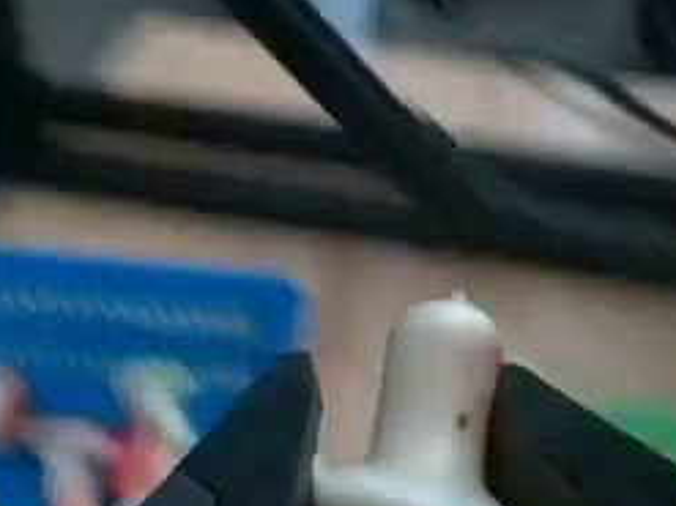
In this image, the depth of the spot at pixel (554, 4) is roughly 2405 millimeters.
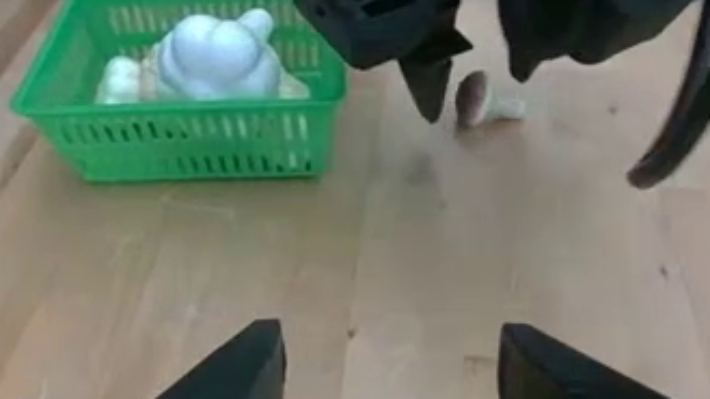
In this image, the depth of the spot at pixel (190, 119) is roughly 319 millimeters.
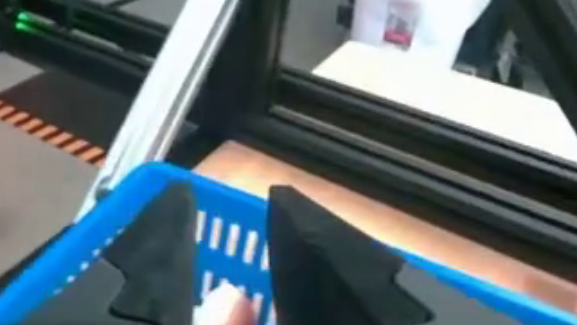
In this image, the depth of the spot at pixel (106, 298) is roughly 63 millimeters.
